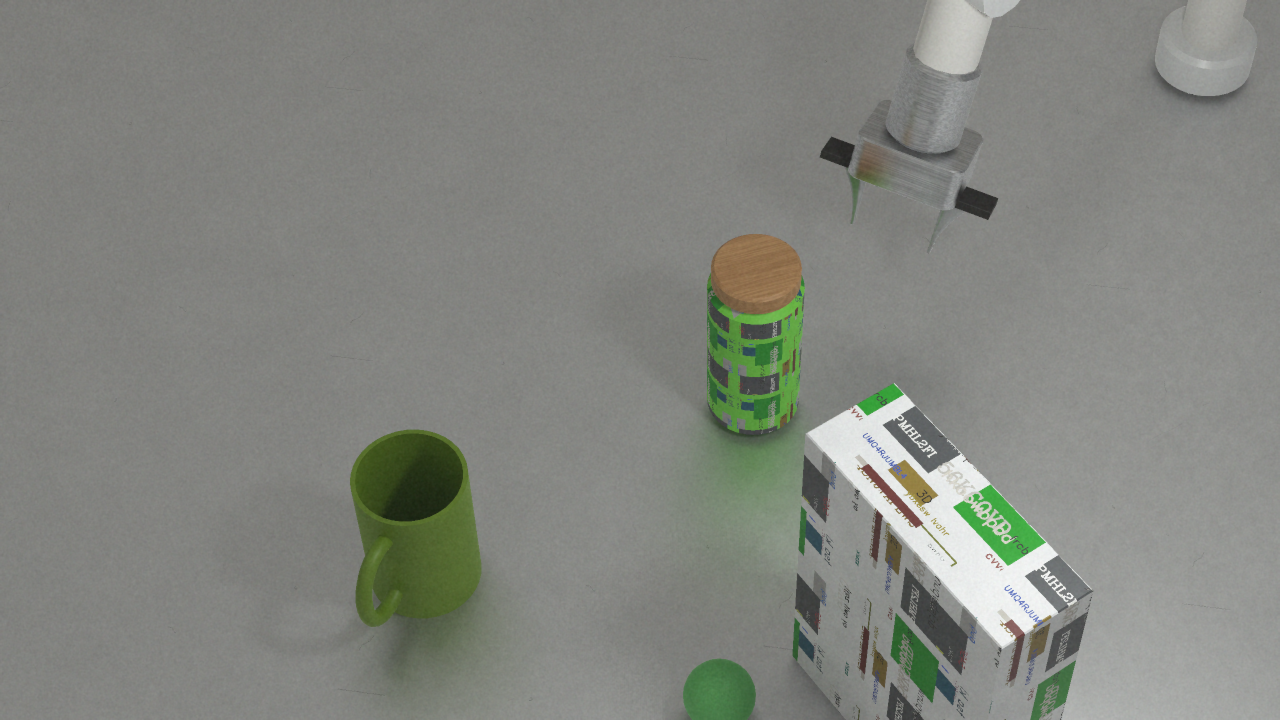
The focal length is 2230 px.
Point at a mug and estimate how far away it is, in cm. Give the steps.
Position in the image: (417, 551)
Endpoints: (396, 431), (423, 617)
Size in pixels = √((423 - 396)² + (617 - 431)²) = 188 px
Actual size ≈ 11.9 cm
Distance from the camera = focal length · actual size / size in pixels = 2230 · 11.9 / 188 = 141.2 cm
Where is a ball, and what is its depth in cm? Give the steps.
Position in the image: (719, 691)
Endpoints: (683, 689), (754, 689)
Size in pixels = 754 - 683 = 71 px
Actual size ≈ 4.1 cm
Distance from the camera = focal length · actual size / size in pixels = 2230 · 4.1 / 71 = 128.8 cm
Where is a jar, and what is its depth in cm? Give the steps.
Position in the image: (754, 333)
Endpoints: (707, 334), (801, 334)
Size in pixels = 801 - 707 = 94 px
Actual size ≈ 5.8 cm
Distance from the camera = focal length · actual size / size in pixels = 2230 · 5.8 / 94 = 137.6 cm
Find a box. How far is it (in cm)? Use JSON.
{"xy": [925, 579], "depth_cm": 112.9}
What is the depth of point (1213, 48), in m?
1.616
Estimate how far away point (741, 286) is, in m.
1.353
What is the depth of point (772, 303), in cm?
135.1
